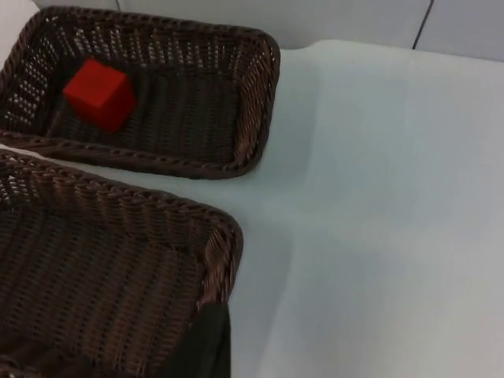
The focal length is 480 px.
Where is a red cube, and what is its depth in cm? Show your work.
Position in the image: (98, 92)
Endpoints: (84, 119), (118, 71)
Apparent size = √((118 − 84)² + (119 − 71)²) = 59 px
Real size ≈ 6.7 cm
Depth = focal length × real size ÷ apparent size = 480 × 6.7 ÷ 59 = 54.5 cm
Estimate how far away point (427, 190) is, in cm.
52.8
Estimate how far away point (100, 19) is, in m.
0.556
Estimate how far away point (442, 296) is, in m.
0.475
